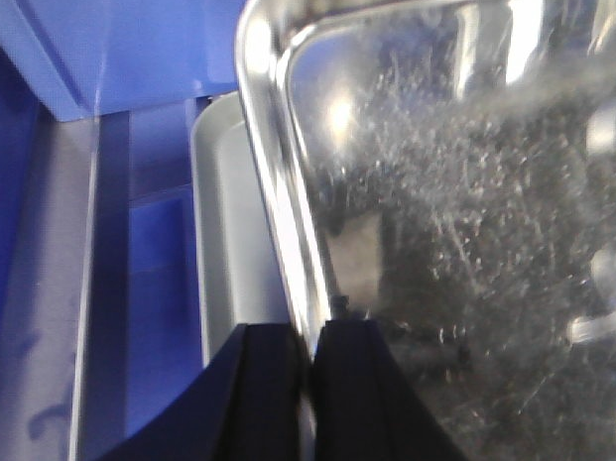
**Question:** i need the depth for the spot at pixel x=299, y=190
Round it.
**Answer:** 7 inches

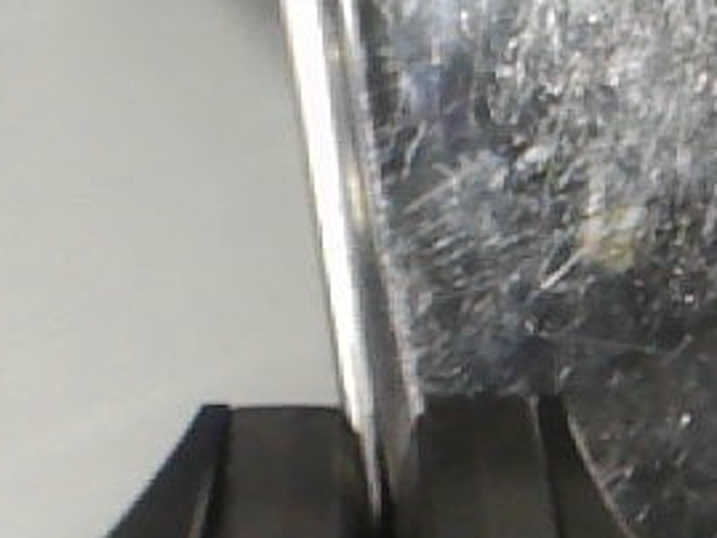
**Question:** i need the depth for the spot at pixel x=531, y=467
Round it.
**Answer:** 4 inches

